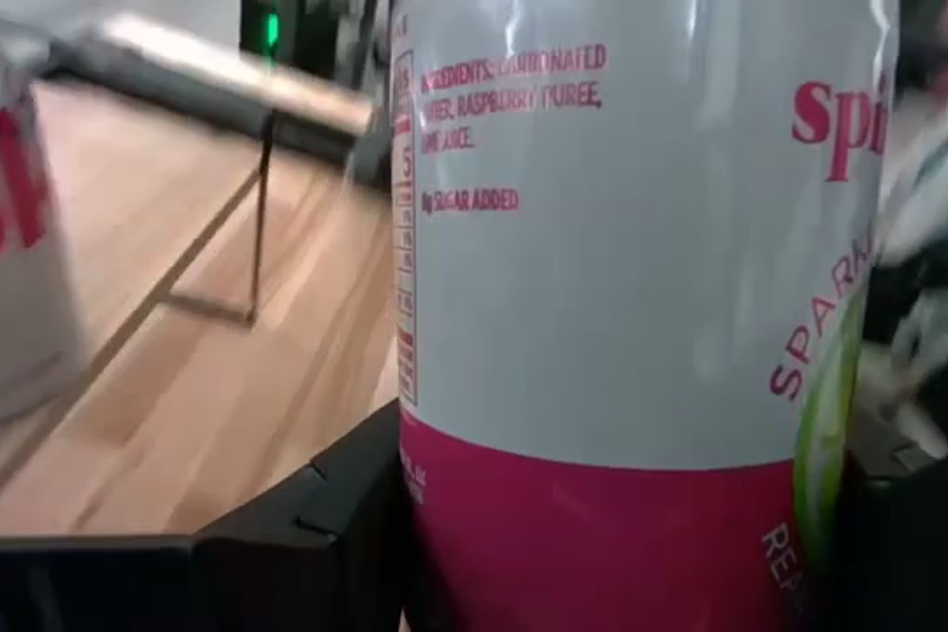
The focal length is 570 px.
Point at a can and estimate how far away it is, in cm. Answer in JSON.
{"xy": [639, 301], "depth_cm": 6.0}
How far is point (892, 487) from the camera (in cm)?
6.6
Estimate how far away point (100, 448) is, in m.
0.34
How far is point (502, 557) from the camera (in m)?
0.07
